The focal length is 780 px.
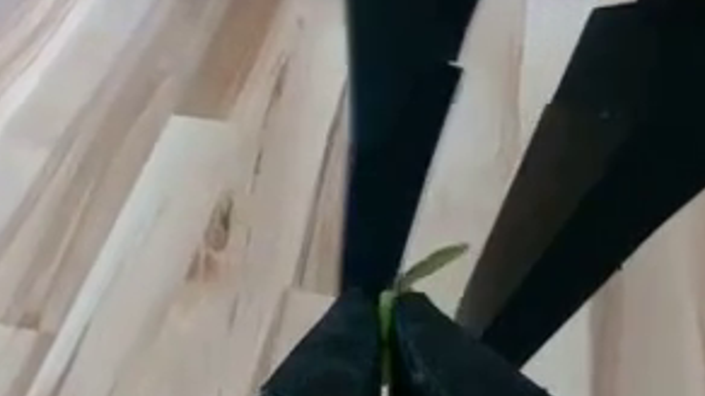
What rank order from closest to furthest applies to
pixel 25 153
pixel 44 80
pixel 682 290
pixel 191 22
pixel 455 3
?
pixel 455 3, pixel 682 290, pixel 25 153, pixel 44 80, pixel 191 22

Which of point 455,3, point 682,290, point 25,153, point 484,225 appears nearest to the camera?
point 455,3

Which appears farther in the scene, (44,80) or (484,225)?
(44,80)

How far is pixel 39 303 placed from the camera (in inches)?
13.49

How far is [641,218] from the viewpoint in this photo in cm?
11.0

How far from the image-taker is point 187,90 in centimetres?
44.2

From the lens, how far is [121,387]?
12.37 inches

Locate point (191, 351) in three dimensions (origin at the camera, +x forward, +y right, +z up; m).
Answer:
(0.326, -0.068, -0.064)

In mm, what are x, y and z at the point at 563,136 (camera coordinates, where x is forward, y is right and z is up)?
(125, 33, 10)

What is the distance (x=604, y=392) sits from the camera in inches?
12.30

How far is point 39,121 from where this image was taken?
0.425 m

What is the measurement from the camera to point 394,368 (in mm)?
89

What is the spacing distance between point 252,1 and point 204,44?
52mm

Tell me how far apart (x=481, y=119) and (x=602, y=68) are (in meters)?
0.301

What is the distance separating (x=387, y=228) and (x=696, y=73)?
0.044 meters

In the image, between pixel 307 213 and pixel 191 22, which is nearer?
pixel 307 213

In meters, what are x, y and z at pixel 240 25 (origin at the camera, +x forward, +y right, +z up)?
(0.487, -0.071, 0.108)

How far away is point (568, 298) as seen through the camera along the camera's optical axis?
0.376ft

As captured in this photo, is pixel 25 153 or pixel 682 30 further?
pixel 25 153

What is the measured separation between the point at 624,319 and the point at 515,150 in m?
0.108

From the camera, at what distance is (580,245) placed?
11.1 centimetres

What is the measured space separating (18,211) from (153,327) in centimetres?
10.5

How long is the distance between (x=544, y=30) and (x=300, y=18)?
0.489 ft
